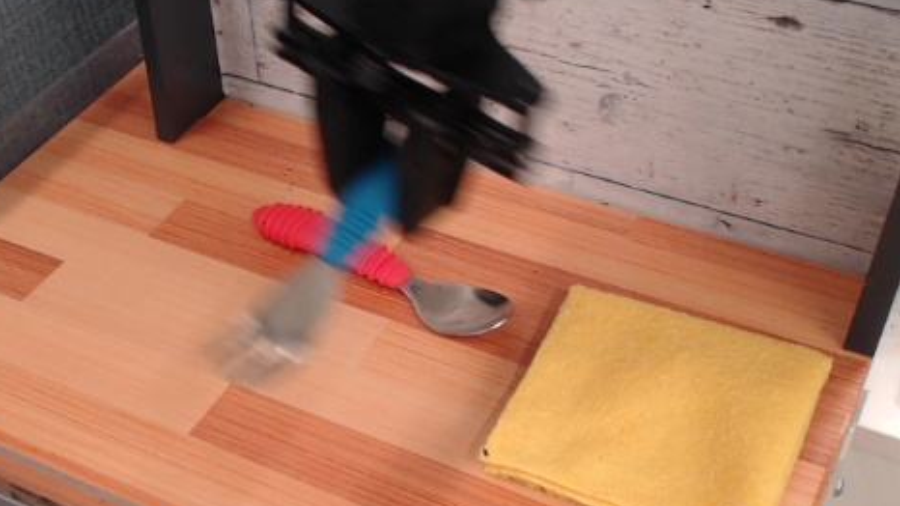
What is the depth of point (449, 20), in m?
0.36
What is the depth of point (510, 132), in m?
0.36
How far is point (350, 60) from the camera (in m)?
0.38
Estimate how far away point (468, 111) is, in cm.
37.1
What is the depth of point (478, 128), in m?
0.37
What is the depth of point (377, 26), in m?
0.36
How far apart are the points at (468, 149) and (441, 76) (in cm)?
2.7
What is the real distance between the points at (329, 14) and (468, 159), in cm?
6.6
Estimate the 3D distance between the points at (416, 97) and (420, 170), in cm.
2.3
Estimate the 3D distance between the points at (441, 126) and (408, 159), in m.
0.02
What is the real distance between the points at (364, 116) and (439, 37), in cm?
5.2
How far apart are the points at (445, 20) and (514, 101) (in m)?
0.03
